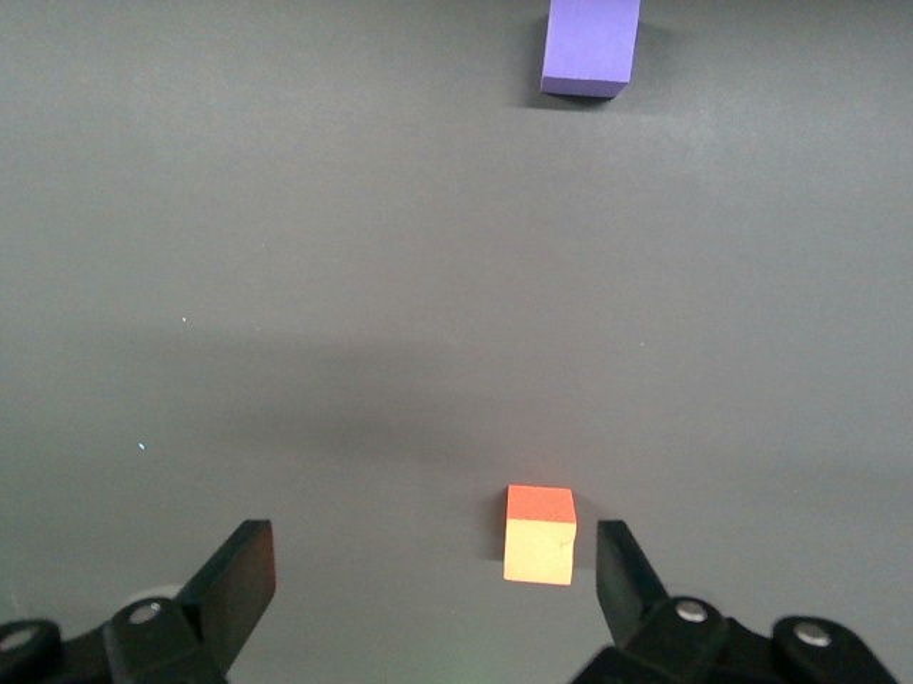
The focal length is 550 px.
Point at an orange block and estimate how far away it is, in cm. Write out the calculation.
Position in the image: (541, 535)
Edges: (537, 584), (543, 487)
Apparent size = √((543 − 537)² + (584 − 487)²) = 97 px
Real size ≈ 8.5 cm
Depth = focal length × real size ÷ apparent size = 550 × 8.5 ÷ 97 = 48.2 cm
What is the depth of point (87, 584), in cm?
61.7
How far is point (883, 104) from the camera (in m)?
0.421
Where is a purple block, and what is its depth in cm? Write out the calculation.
Position in the image: (588, 47)
Edges: (545, 43), (633, 51)
Apparent size = √((633 − 545)² + (51 − 43)²) = 88 px
Real size ≈ 6.1 cm
Depth = focal length × real size ÷ apparent size = 550 × 6.1 ÷ 88 = 38.1 cm
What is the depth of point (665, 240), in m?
0.462
